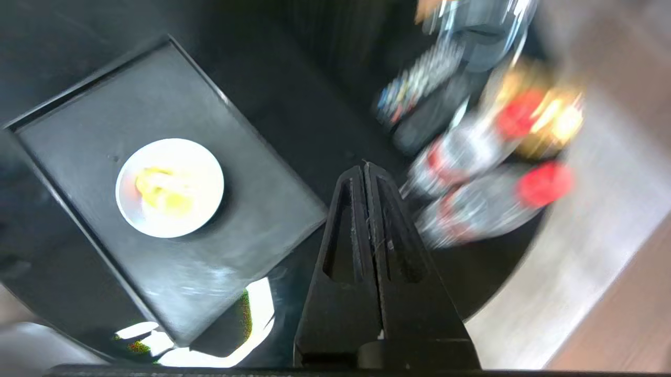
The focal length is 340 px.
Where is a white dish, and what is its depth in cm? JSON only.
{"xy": [175, 155], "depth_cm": 42.8}
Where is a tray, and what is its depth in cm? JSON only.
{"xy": [150, 100], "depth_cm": 47.5}
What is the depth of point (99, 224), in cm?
42.1
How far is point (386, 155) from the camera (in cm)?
51.6
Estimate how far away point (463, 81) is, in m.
0.558
